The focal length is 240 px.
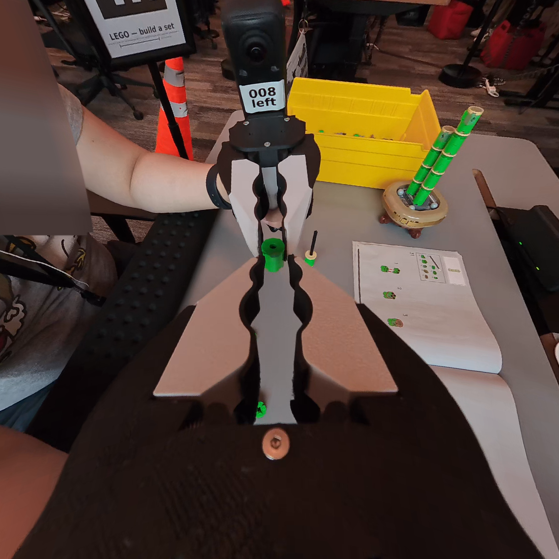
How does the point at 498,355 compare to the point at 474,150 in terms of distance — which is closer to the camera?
the point at 498,355

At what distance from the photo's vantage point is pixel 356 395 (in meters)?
0.06

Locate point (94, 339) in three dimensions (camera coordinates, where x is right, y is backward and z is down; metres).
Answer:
(-0.229, -0.295, 0.075)

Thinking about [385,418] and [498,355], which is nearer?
[385,418]

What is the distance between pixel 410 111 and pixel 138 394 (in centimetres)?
68.4

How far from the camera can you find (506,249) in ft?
1.35

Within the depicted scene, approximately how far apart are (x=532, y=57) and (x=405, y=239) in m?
3.95

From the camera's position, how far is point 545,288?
0.36 m

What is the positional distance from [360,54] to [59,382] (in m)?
1.87

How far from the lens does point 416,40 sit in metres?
3.03

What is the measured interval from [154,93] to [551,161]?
322.0 centimetres

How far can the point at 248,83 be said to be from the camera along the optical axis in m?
0.20

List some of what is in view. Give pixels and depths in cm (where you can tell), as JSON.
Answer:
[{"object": "tan pot", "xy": [414, 207], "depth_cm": 38.0}, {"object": "yellow bin", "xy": [364, 155], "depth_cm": 42.1}, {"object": "open instruction booklet", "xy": [426, 301], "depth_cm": 34.8}, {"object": "table", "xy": [349, 210], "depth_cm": 44.8}, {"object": "orange cone", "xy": [175, 103]}]

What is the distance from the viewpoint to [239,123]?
232mm

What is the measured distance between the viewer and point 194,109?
2056mm

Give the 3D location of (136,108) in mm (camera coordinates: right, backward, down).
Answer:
(-1222, -2023, -1460)

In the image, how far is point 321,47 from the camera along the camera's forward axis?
1500 mm
